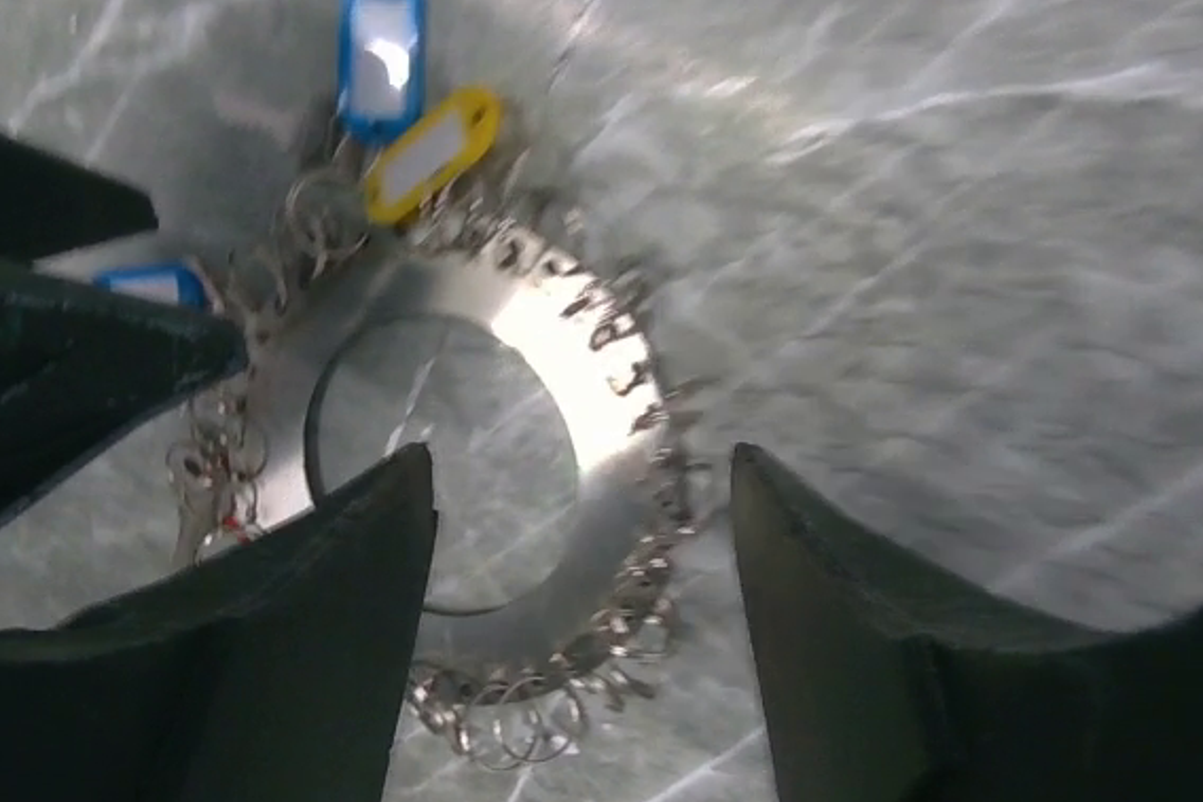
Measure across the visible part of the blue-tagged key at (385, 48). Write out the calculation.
Actual size ≈ 2.3 cm
Endpoints: (339, 47), (424, 50)
Size in pixels = √((424 − 339)² + (50 − 47)²) = 85 px
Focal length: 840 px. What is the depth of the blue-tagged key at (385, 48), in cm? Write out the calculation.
Depth = focal length × actual size ÷ size in pixels = 840 × 2.3 ÷ 85 = 22.7 cm
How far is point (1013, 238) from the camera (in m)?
0.182
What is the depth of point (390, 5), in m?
0.218
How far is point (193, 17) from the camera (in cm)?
24.2
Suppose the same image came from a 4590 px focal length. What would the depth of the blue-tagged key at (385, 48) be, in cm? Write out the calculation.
Depth = focal length × actual size ÷ size in pixels = 4590 × 2.3 ÷ 85 = 124.2 cm
